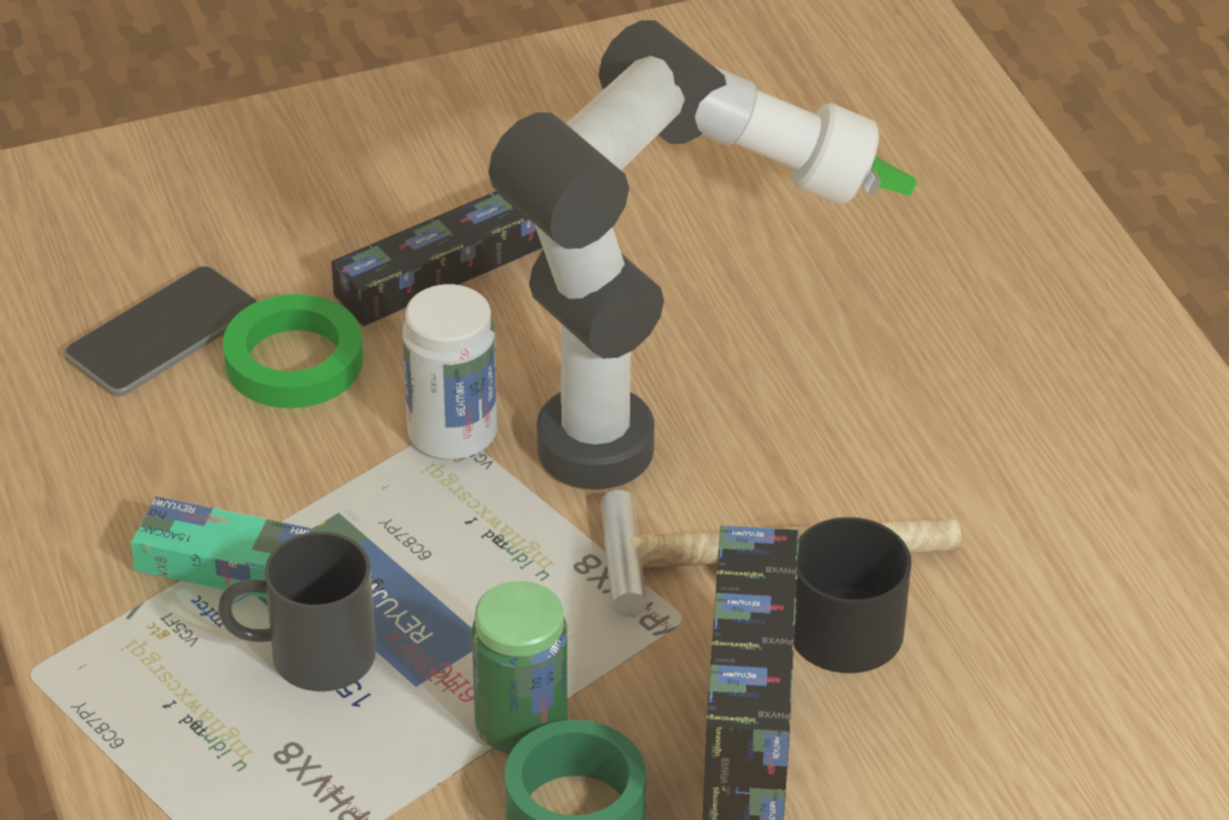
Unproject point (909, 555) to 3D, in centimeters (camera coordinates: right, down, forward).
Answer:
(21.9, 10.8, 236.4)

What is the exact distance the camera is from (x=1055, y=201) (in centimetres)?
278.5

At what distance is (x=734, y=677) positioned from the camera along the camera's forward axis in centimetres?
216.3

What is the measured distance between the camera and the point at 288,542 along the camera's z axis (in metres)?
2.348

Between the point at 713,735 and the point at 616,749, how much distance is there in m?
0.145

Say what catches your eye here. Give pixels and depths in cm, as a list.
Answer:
- jar [518,663]: 224.6 cm

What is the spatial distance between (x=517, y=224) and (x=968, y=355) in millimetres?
396

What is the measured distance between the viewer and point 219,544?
7.959ft

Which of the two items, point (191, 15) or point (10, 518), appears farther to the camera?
point (191, 15)

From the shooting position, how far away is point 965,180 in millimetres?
2805

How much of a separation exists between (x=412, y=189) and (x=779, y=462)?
45.8 cm

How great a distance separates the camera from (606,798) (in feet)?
7.520

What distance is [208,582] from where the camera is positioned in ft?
7.989

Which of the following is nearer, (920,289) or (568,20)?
(920,289)

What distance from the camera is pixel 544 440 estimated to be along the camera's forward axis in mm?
2514

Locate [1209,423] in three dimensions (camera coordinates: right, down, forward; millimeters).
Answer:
(482, 11, 2581)

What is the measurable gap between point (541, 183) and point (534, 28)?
6.867 ft

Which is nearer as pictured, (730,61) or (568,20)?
(730,61)
